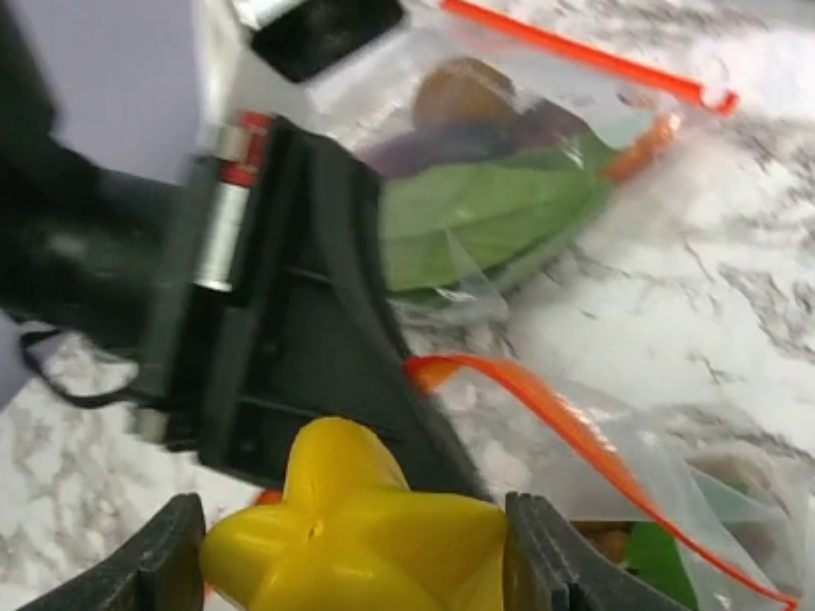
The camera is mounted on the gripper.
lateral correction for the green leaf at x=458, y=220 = Right.
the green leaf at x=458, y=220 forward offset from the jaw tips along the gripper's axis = 28.8 centimeters.
